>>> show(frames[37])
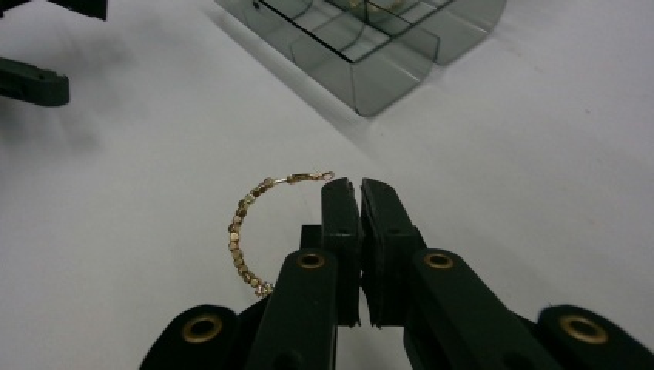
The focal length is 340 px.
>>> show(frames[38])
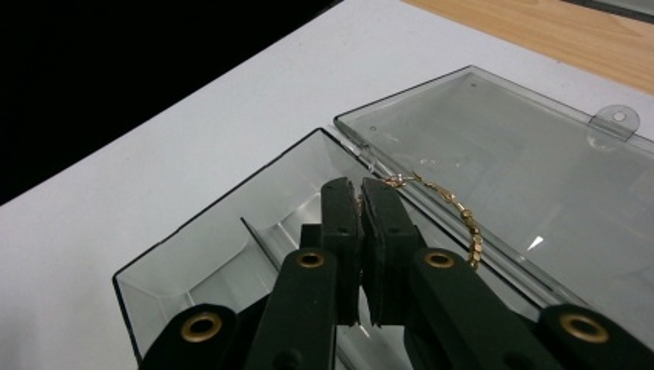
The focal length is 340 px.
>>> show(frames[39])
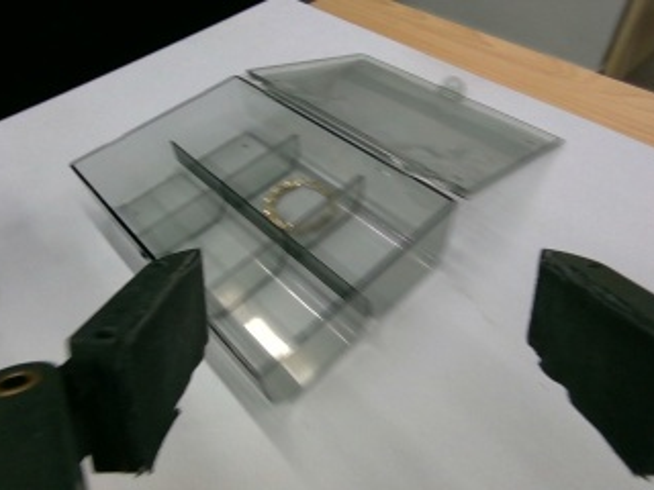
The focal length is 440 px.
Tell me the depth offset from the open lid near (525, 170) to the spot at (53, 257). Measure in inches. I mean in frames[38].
Relative to the camera, the spot at (53, 257) is deeper than the open lid near (525, 170) by 2 inches.
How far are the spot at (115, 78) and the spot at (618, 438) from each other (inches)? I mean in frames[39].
The actual distance between the spot at (115, 78) and the spot at (618, 438) is close to 17 inches.
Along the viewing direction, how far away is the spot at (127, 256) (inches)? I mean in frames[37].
Along the camera's viewing axis, the spot at (127, 256) is 7 inches out.
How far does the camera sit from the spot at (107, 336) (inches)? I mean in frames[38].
The range from the camera to the spot at (107, 336) is 7 inches.
